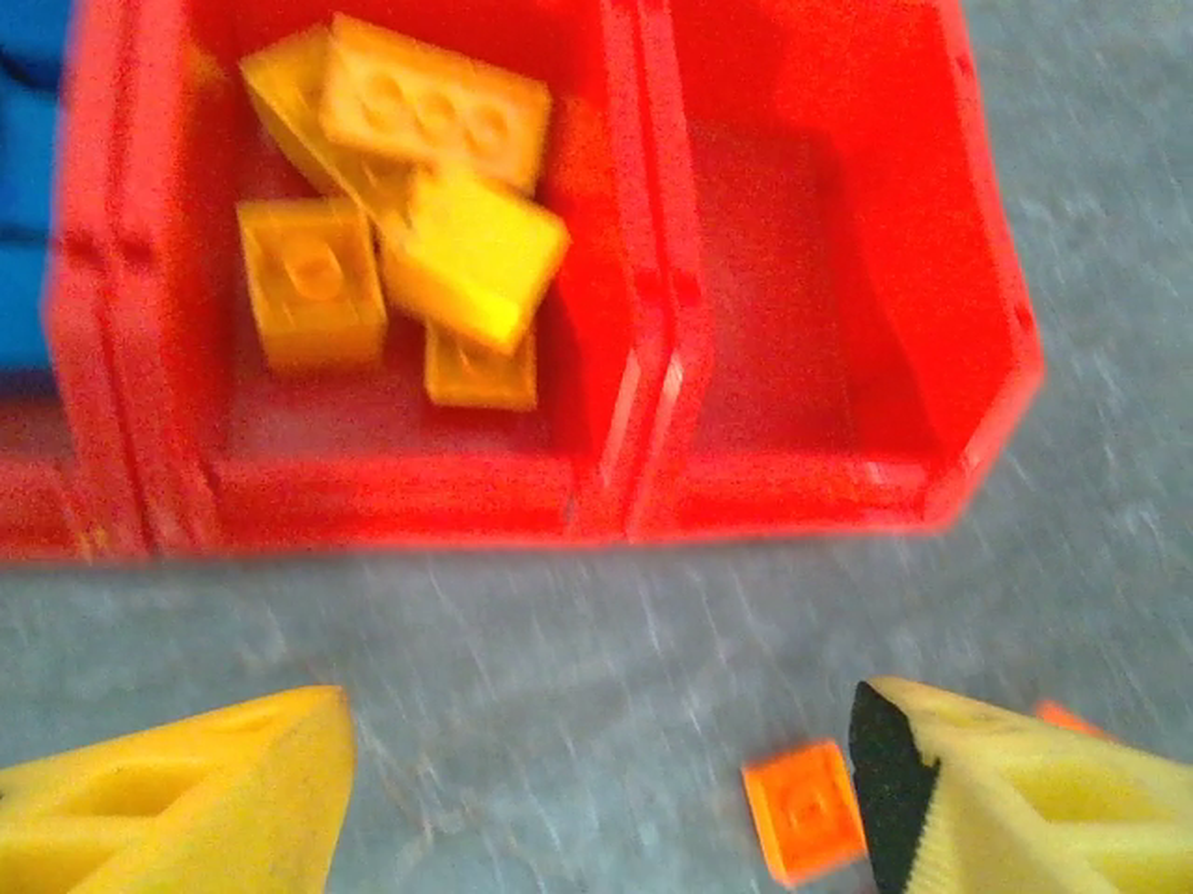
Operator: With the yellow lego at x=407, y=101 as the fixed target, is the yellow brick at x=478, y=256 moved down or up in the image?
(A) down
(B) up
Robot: (B)
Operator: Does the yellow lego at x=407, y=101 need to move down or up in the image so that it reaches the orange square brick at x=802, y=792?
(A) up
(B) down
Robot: (B)
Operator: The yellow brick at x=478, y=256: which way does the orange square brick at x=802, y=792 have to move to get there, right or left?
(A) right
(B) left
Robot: (B)
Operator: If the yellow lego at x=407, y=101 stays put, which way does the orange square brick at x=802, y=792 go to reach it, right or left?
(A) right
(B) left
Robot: (B)
